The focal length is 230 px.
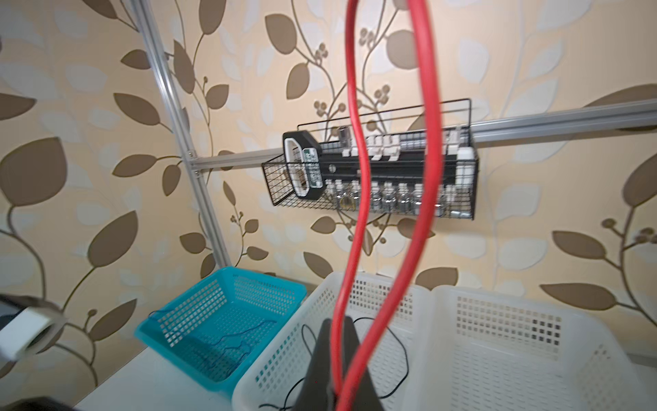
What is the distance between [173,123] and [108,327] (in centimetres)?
57.0

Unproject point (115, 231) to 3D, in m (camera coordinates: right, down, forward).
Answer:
(-0.600, 0.081, 0.620)

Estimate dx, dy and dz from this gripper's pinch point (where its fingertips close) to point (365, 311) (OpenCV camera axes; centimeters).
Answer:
(7.5, 21.5, 49.1)

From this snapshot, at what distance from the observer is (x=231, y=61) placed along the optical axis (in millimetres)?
608

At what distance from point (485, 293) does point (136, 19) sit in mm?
1115

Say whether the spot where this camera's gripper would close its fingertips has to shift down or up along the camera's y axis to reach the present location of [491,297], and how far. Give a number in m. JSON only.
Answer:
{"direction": "down", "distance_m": 0.130}

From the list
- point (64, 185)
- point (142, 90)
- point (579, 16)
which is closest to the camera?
point (579, 16)

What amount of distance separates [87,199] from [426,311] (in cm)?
83.2

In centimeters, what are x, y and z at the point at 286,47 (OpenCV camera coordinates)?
(-11.6, -33.0, 53.1)

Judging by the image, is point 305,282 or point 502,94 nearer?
point 502,94

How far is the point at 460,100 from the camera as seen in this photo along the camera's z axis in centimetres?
39.7

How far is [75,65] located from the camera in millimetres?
557

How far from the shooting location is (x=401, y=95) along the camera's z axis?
460 millimetres

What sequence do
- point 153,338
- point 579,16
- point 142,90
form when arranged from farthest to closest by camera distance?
point 142,90
point 153,338
point 579,16

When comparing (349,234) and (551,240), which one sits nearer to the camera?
(551,240)

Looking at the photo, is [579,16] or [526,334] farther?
[526,334]

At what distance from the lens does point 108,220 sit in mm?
610

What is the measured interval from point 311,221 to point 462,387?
1.526ft

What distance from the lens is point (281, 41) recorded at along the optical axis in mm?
532

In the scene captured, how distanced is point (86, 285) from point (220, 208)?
367 mm

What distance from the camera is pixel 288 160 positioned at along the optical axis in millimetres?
442

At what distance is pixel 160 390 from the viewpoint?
505 mm

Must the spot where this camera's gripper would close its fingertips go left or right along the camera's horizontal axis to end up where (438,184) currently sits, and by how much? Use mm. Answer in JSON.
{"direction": "right", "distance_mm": 26}

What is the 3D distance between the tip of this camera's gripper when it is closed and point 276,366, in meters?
0.426

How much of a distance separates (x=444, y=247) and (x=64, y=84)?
956 mm

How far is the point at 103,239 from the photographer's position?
60.1cm

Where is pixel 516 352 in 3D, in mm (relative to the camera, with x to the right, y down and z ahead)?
(343, 275, 440)
